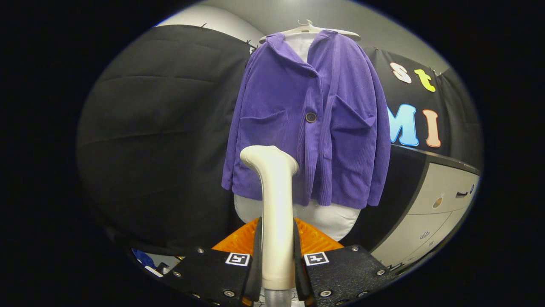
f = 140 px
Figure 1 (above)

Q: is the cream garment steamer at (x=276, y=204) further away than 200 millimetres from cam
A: no
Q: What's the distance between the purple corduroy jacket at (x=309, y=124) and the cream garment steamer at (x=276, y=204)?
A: approximately 184 millimetres
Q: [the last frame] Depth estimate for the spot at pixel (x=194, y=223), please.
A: approximately 730 millimetres
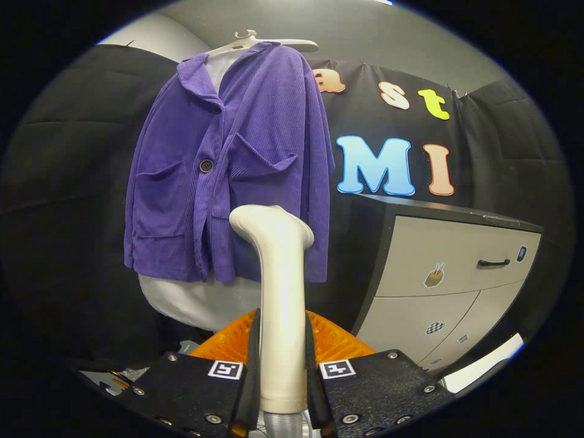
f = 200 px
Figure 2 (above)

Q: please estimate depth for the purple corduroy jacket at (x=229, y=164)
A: approximately 257 millimetres
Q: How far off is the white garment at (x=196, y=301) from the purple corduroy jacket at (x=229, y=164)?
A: approximately 241 millimetres
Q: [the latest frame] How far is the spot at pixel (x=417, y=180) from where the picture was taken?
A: approximately 753 millimetres
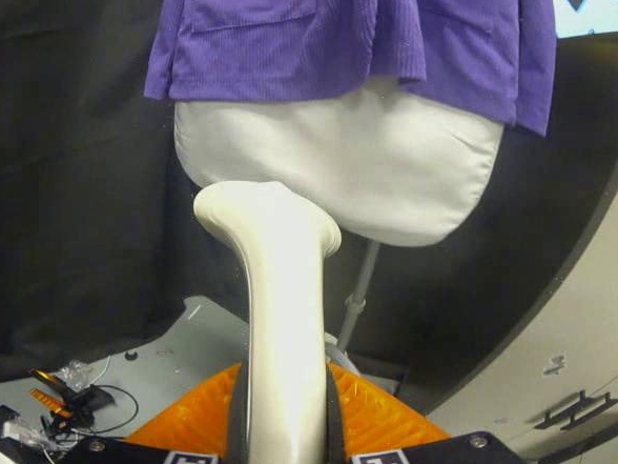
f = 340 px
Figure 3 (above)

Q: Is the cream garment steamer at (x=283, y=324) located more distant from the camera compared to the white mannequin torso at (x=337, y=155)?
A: no
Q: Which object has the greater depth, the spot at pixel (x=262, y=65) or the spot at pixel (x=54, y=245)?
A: the spot at pixel (x=54, y=245)
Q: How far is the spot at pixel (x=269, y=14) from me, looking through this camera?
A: approximately 235 millimetres
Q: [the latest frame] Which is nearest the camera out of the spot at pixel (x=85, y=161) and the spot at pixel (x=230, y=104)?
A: the spot at pixel (x=230, y=104)
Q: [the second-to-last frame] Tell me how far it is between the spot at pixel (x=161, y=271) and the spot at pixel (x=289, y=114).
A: approximately 352 millimetres
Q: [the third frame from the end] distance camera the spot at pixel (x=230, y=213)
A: approximately 972 millimetres
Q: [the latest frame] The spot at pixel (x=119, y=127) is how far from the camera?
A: approximately 732 millimetres
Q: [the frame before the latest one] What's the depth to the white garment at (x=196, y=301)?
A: approximately 258 millimetres
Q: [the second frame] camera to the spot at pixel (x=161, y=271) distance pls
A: approximately 260 millimetres
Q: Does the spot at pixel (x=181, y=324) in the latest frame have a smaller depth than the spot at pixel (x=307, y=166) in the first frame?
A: no
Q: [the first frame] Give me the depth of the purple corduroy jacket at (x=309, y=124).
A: approximately 246 millimetres
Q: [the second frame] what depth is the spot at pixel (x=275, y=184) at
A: approximately 261 millimetres
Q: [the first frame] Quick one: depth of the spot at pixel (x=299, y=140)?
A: approximately 258 millimetres
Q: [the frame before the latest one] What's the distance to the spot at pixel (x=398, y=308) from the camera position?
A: approximately 255 millimetres
